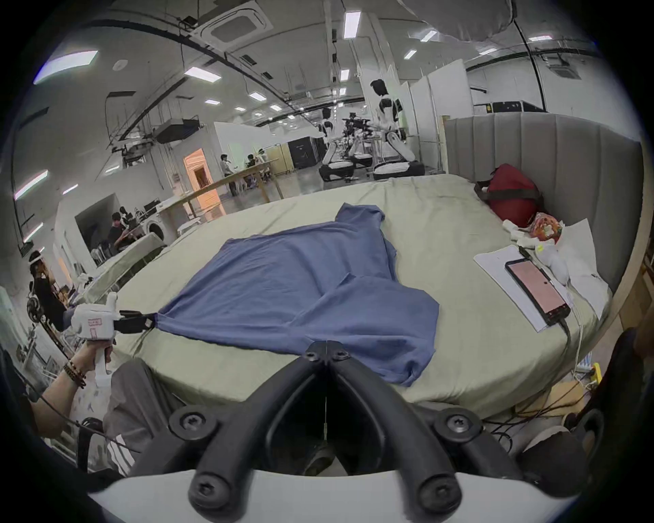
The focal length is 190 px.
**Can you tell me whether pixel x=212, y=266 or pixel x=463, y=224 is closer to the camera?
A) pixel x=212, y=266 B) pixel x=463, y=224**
B

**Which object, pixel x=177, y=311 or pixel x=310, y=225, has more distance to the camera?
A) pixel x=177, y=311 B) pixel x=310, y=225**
B

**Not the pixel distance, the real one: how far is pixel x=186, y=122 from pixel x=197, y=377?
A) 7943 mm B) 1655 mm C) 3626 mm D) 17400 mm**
A

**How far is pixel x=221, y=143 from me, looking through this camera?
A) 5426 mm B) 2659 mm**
A

